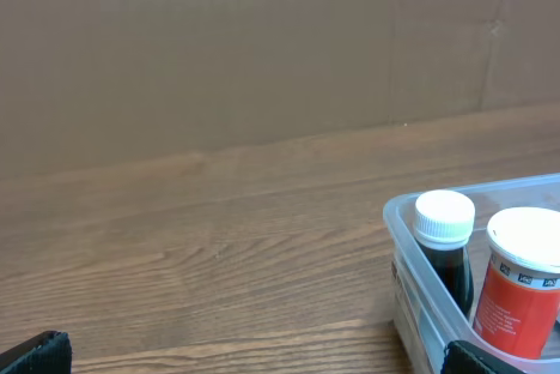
What lateral offset do the fingertips have to make up to be aligned with the dark bottle, in mm? Use signs: + is right.
97
Please estimate how far the dark bottle lies ahead of the gripper tips along its pointing axis. In mm, please.
107
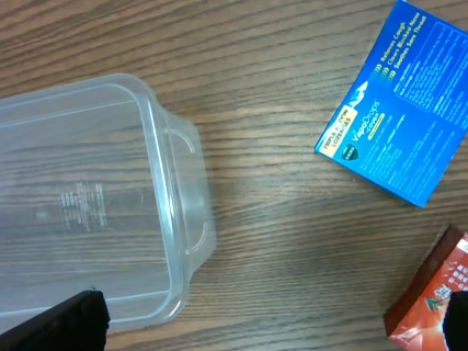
What lateral offset do the fingertips have to make up to be aligned with the blue box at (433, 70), in mm? Positive means right.
103
Please estimate how far the blue box lies ahead of the gripper tips along its pointing axis. In mm, please.
164
